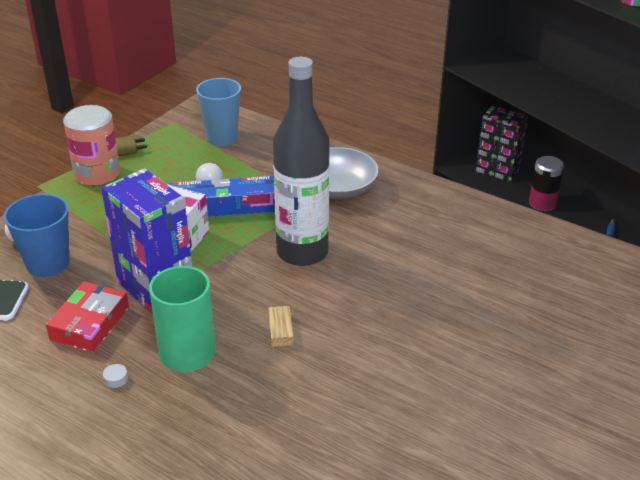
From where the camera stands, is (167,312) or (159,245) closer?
(167,312)

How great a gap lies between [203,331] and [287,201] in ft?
0.753

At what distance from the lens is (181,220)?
1174 millimetres

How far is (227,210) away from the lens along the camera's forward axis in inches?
54.96

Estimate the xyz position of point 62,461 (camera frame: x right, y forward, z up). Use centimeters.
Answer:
(-29.0, 103.2, -25.0)

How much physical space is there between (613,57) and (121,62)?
1.802 metres

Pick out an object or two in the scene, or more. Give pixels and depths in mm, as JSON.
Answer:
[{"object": "can", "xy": [92, 145], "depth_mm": 1412}, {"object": "plug", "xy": [129, 145], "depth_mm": 1524}]

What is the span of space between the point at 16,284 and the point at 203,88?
0.477 metres

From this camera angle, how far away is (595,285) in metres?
1.275

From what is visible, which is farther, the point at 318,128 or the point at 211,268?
the point at 211,268

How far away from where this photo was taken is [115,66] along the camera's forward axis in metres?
3.208

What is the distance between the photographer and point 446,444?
3.455ft

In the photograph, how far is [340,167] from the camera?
1.492 m

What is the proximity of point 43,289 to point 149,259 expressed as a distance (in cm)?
19.6

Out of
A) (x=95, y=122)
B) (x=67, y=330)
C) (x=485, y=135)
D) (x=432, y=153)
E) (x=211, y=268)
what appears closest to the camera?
(x=67, y=330)

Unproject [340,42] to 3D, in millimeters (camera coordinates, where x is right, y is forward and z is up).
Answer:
(81, 3620, 781)

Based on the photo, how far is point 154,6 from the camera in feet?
10.699

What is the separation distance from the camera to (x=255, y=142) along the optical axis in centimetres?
156.9
